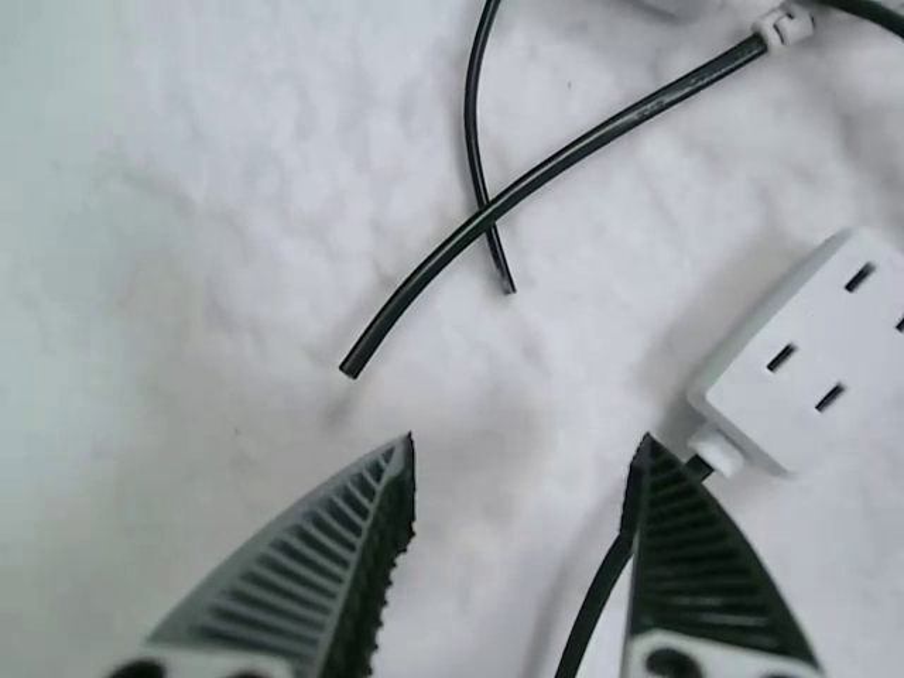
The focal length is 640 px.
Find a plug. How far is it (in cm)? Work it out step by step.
Location: (805, 377)
Opposite edges: (795, 270), (795, 471)
Size in the image = 471 − 270 = 201 px
Actual size ≈ 4.5 cm
Distance from the camera = focal length × actual size ÷ size in the image = 640 × 4.5 ÷ 201 = 14.3 cm
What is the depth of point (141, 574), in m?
0.18
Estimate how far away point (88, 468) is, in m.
0.18
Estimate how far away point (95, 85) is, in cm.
19.4
